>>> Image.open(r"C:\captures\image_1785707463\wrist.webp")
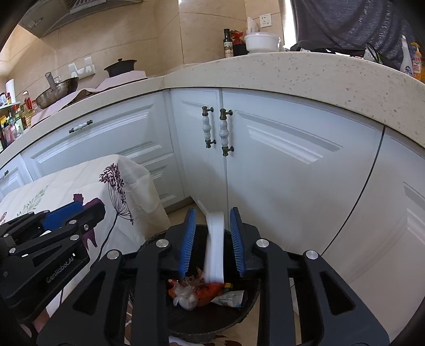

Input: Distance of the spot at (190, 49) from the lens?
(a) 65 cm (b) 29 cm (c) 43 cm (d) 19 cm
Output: (a)
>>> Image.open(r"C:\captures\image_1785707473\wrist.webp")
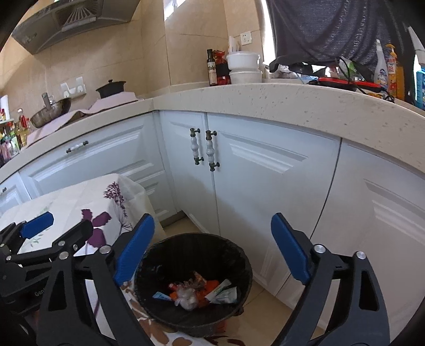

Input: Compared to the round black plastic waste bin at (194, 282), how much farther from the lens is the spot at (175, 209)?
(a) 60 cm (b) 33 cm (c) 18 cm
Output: (a)
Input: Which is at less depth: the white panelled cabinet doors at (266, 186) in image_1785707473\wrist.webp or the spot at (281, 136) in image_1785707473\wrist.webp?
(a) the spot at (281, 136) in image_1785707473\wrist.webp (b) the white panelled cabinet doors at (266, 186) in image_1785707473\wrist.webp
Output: (a)
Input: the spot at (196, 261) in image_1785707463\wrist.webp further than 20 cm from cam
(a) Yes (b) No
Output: (a)
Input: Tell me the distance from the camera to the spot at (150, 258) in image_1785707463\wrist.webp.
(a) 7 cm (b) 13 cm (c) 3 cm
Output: (a)
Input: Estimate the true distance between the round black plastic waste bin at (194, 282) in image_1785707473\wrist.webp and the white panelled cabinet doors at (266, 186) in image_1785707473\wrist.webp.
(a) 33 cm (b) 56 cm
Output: (a)
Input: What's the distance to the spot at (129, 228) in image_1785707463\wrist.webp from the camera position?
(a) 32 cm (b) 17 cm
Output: (a)
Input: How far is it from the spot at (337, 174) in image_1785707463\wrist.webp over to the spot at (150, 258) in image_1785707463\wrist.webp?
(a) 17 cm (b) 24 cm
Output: (b)
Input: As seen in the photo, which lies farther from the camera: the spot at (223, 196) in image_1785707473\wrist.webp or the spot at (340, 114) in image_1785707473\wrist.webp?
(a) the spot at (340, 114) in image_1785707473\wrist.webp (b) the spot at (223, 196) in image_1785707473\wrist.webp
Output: (b)
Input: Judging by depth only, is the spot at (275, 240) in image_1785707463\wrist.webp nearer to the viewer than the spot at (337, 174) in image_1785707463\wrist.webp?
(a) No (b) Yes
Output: (a)
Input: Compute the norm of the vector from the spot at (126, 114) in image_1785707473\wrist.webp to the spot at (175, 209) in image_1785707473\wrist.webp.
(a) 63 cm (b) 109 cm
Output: (a)
